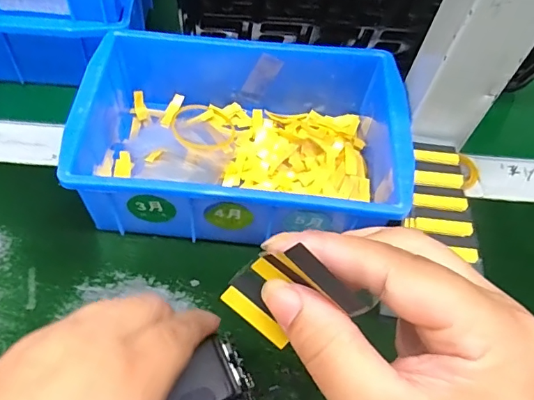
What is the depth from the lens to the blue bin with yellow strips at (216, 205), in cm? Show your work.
Edge pixels: (62, 132), (415, 161)
Real span parallel to the image plane ≈ 23.7 cm
Span in pixels = √((415 - 62)² + (161 - 132)²) = 354 px
Focal length ≈ 460 px
Depth = focal length × real span / span in pixels = 460 × 23.7 / 354 = 30.8 cm
